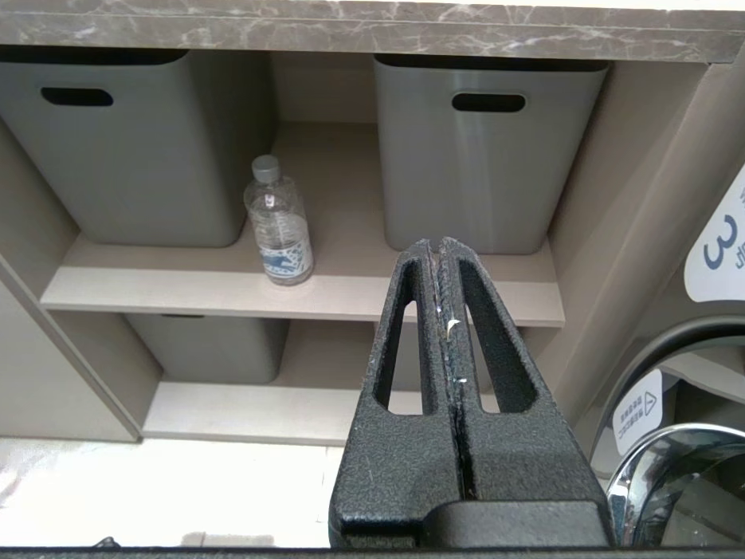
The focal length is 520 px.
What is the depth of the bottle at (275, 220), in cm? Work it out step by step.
True size ≈ 6.7 cm
Opposite edges: (253, 227), (304, 212)
Apparent size = √((304 − 253)² + (227 − 212)²) = 53 px
Distance from the camera = focal length × true size ÷ apparent size = 520 × 6.7 ÷ 53 = 65.7 cm
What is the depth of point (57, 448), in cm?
103.3
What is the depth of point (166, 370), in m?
1.05
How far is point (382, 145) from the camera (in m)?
0.63
